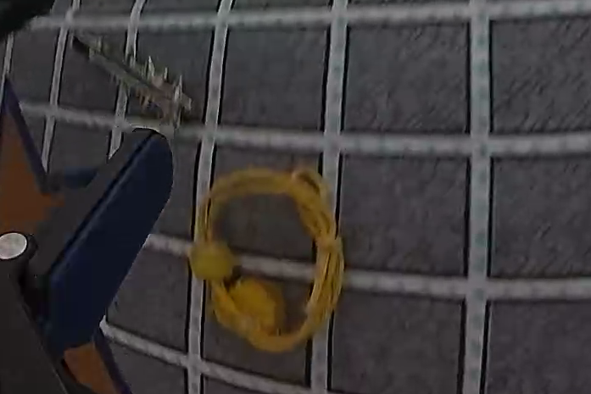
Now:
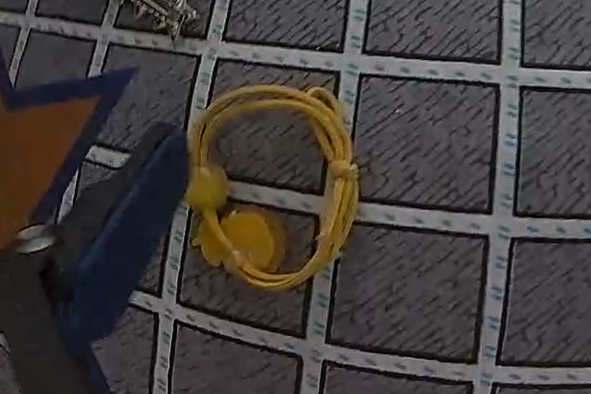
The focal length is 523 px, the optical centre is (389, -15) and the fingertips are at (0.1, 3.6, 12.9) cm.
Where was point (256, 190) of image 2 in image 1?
[258, 261]
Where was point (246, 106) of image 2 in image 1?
[239, 190]
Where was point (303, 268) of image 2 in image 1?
[300, 329]
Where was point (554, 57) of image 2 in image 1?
[523, 123]
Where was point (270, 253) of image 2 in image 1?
[272, 317]
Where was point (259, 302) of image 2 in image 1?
[269, 358]
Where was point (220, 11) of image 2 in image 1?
[213, 98]
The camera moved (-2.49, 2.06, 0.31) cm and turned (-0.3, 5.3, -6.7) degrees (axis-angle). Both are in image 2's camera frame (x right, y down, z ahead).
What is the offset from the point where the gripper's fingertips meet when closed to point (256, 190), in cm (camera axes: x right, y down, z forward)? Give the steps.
Same point in image 1: (258, 261)
Lens distortion: too large to triangulate
Depth by eye ≈ 12.8 cm
Right of the camera ≈ -3.5 cm
Down from the camera ≈ 5.4 cm
Offset = (right, down, depth) - fingertips = (-3.5, 5.4, 12.8) - (0.1, 3.6, 12.9) = (-3.6, 1.8, -0.1) cm
Is that point where the fingertips would close? maybe
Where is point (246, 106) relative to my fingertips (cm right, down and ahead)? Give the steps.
Same point in image 1: (239, 190)
Lens distortion: too large to triangulate
Depth by eye ≈ 13.2 cm
Right of the camera ≈ -3.8 cm
Down from the camera ≈ 3.2 cm
Offset = (right, down, depth) - fingertips = (-3.8, 3.2, 13.2) - (0.1, 3.6, 12.9) = (-3.9, -0.4, 0.3) cm
Is that point where the fingertips would close? maybe
